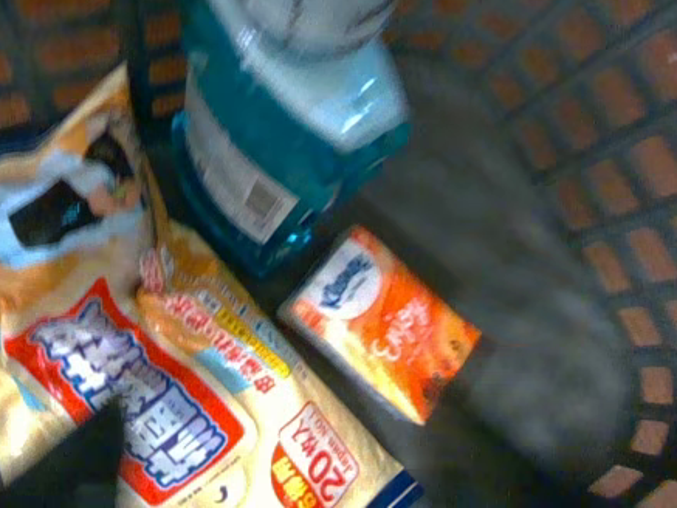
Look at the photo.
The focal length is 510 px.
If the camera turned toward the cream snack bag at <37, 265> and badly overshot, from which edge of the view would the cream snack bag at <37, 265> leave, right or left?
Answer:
Right
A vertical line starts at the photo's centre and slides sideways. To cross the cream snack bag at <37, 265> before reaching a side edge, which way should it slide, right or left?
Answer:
Left
